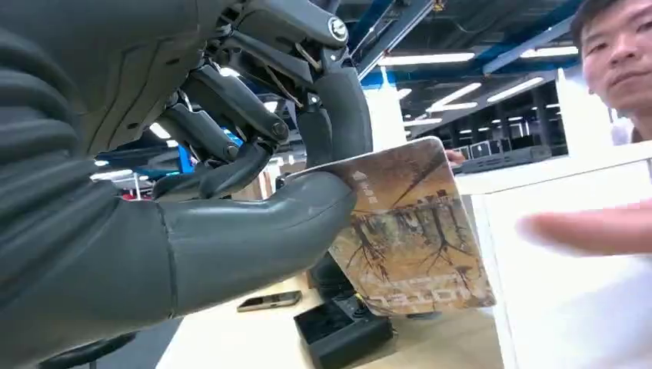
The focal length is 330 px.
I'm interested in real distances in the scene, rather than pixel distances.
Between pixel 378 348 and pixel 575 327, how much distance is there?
306 mm

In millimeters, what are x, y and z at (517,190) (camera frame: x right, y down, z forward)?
(153, 0, 275)

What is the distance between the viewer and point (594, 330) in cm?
29.3

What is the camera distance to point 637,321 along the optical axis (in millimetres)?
301

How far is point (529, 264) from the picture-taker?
0.919 feet

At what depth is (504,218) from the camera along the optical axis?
0.274m

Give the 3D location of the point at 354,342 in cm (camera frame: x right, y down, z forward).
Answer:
(3.1, 23.3, 50.6)

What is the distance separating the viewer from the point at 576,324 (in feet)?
0.950

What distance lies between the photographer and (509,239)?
27.5cm

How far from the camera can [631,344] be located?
0.981 ft

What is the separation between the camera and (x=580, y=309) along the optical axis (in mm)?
291

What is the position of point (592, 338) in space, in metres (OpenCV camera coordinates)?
(0.230, 0.132, 0.293)

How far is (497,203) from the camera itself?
272 millimetres
